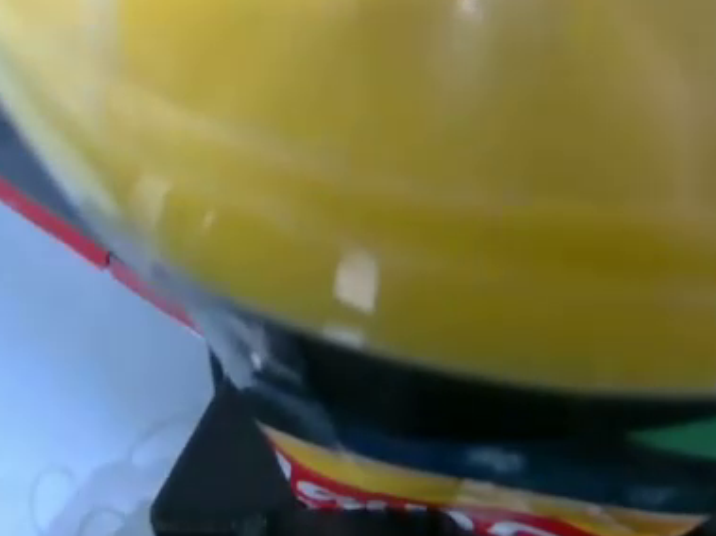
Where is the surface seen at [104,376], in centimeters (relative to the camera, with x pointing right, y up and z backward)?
(-44.0, -19.0, -113.7)

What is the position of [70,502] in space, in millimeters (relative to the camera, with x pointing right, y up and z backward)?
(-458, -378, -1055)

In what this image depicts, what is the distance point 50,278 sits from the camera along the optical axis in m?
1.238

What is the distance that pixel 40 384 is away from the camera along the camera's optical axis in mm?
1148

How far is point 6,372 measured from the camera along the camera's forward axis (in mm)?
1166

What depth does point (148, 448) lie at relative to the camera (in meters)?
1.075

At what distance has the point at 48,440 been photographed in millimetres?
1102

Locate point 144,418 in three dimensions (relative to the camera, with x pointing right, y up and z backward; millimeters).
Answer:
(-358, -254, -1096)

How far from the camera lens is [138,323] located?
1.170m

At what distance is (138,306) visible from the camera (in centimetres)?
118.6

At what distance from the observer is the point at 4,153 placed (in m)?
1.275

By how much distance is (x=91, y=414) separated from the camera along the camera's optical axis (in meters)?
1.112
